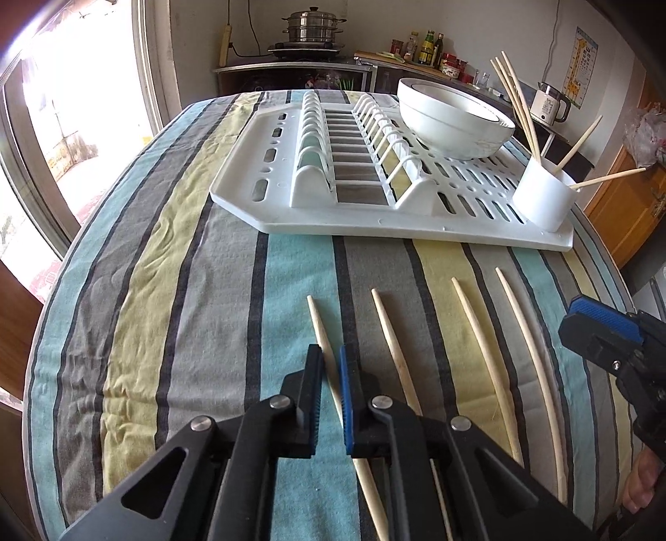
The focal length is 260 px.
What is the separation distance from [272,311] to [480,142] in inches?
10.59

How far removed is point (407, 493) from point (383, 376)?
3.24 inches

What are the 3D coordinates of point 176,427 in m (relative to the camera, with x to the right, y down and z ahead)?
(-0.077, 0.072, 0.099)

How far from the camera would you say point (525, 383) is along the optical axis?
0.121 metres

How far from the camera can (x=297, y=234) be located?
0.568ft

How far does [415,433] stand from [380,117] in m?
0.303

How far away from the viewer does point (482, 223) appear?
0.186m

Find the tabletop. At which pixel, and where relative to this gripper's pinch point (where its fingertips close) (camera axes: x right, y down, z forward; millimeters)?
[175,291], offset (-97, -31, 12)

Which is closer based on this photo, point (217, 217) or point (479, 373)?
point (479, 373)

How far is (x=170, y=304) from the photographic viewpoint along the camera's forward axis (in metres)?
0.138

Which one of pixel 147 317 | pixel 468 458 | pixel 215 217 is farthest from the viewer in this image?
pixel 215 217

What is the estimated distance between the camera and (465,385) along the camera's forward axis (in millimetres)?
122

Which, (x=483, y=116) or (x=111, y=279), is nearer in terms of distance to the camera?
(x=111, y=279)

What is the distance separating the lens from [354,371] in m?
0.097

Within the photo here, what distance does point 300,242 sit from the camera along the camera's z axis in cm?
17.0

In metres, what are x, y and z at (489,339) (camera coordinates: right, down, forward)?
(0.103, 0.034, 0.138)

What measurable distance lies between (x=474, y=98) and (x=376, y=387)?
15.38 inches

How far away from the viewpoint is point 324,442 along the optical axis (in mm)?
104
